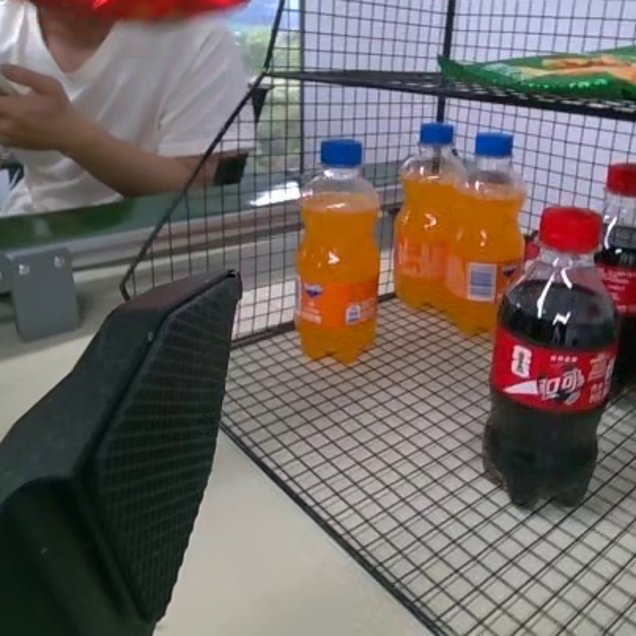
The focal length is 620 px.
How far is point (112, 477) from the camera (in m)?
0.060
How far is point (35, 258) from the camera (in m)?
0.466
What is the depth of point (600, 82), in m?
0.269
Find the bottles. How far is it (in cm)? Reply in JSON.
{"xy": [550, 351], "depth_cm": 32.3}
